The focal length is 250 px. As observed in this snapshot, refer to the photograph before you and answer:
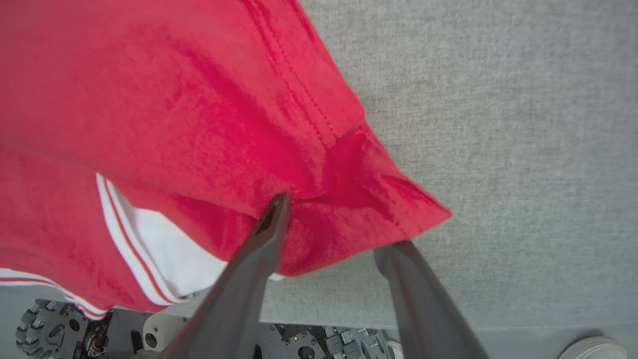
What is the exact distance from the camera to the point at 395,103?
10.2 centimetres

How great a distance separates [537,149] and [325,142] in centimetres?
9.1

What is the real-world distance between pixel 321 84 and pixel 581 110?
0.357 ft

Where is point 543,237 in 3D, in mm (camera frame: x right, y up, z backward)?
(105, -27, -110)

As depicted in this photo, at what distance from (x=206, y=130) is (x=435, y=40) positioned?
4.04 inches

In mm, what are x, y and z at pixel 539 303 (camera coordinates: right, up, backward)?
(113, -64, -120)

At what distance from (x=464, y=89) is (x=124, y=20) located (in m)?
0.145

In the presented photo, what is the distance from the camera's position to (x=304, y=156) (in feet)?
0.341

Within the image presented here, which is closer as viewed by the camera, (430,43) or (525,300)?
(430,43)

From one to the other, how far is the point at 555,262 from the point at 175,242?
0.604 feet

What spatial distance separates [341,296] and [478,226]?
7.6 cm

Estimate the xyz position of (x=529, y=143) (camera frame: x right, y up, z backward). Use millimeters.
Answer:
(90, 15, -101)

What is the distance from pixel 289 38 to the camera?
99mm

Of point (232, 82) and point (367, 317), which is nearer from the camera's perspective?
point (232, 82)

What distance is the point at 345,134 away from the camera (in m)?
0.104

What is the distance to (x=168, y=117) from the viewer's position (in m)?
0.106

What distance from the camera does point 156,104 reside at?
10.5 cm

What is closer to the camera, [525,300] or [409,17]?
[409,17]

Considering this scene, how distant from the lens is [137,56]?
0.101 meters

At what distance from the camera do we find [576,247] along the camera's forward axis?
11.0 cm

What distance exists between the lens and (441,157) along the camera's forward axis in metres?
0.106
